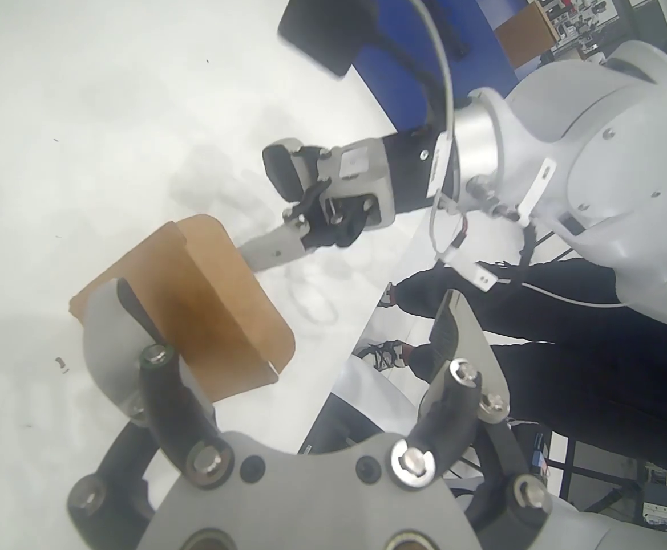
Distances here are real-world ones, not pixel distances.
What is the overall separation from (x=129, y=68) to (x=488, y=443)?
1.195ft

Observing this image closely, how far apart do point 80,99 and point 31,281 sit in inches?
6.12

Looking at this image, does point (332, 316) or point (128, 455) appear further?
point (332, 316)

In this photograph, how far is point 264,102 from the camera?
1.021 feet

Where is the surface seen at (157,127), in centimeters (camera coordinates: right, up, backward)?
(-16.1, 13.6, -23.4)

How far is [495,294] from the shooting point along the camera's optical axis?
0.759m

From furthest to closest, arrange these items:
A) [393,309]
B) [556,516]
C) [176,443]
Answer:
[393,309] → [556,516] → [176,443]

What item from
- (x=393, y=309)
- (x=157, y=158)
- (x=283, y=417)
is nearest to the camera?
(x=157, y=158)

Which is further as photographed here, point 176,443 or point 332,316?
point 332,316

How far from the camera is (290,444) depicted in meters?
0.260

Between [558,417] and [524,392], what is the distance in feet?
0.271

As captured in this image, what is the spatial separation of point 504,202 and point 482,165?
2.6 centimetres

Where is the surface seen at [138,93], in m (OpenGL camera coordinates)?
(-0.178, 0.166, -0.229)

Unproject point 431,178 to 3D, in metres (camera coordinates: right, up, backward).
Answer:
(0.057, 0.056, -0.164)

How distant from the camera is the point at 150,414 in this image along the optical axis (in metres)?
0.062

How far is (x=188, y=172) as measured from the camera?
0.804 ft

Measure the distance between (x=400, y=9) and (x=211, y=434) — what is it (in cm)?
63.4

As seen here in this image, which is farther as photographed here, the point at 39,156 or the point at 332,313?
the point at 332,313

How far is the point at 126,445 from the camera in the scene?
2.77 inches

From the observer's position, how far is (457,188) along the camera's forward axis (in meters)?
0.172

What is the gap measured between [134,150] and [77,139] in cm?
4.1

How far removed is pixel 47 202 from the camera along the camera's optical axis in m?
0.177

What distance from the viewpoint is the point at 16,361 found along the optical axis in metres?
0.152
